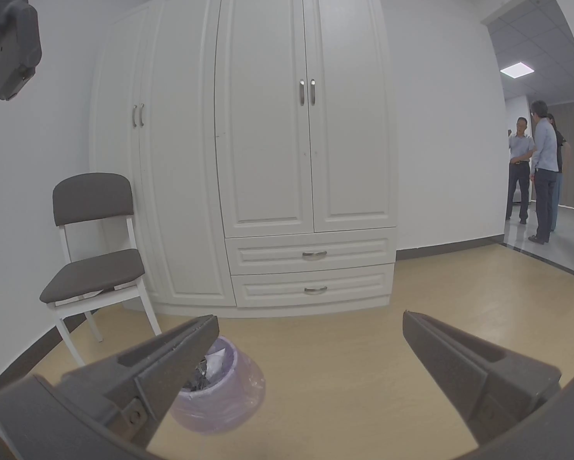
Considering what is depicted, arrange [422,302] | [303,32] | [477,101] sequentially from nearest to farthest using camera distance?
[303,32] → [422,302] → [477,101]

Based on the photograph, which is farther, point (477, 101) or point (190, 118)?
point (477, 101)

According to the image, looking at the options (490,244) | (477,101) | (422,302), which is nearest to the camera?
(422,302)

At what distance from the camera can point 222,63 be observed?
0.686m

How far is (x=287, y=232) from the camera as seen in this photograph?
872mm

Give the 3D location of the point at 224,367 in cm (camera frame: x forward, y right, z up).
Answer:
(53.1, -19.2, -41.1)

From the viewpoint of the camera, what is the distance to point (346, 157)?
2.563 ft

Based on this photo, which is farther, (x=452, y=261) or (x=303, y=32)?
(x=452, y=261)

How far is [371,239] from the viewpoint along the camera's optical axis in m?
0.869

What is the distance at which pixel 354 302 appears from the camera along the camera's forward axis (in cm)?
96.6

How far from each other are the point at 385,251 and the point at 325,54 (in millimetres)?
928

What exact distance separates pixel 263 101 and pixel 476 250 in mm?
2100

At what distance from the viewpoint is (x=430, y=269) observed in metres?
1.258

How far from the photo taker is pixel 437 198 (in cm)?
135.9

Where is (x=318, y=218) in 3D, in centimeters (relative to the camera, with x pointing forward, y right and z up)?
(85.2, 13.5, 5.0)

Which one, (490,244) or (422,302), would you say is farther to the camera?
(490,244)

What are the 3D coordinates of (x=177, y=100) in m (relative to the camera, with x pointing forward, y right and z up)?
(0.732, -0.496, 0.558)

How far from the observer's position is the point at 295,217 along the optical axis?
855mm

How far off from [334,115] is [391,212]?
496 mm

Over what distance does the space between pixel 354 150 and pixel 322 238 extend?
40.5cm

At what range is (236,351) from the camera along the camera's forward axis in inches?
20.23

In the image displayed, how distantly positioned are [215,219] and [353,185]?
0.619 m

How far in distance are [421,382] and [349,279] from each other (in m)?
0.534
